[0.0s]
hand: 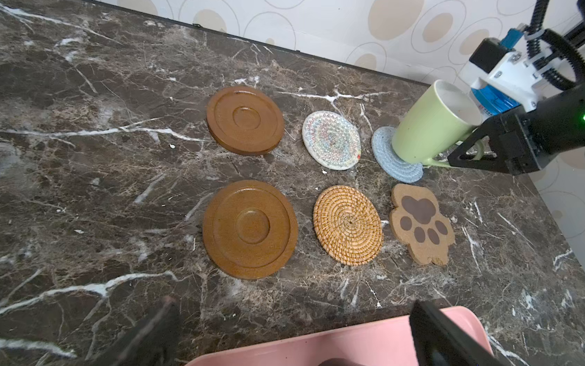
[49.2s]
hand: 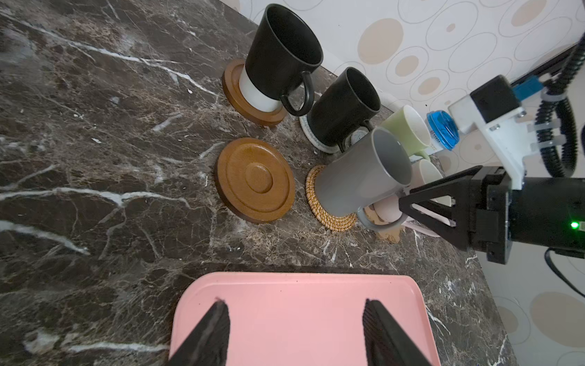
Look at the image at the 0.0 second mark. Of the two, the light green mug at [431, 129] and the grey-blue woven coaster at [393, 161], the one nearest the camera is the light green mug.
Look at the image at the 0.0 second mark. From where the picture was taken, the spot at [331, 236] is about 0.305 metres away.
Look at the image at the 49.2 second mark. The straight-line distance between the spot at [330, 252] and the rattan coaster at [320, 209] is 0.059 metres.
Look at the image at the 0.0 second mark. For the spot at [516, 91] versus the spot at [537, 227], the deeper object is the spot at [537, 227].
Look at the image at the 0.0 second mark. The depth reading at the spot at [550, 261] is 0.429 metres.
